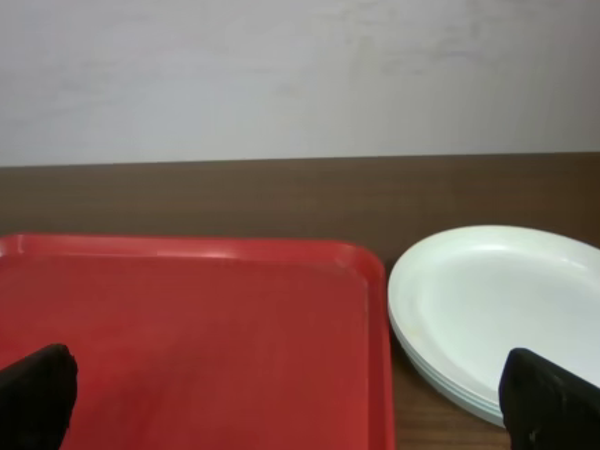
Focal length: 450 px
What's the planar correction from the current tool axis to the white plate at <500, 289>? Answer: right by 16.7 centimetres, then down by 13.4 centimetres
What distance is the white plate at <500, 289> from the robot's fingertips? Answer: 30.7 centimetres
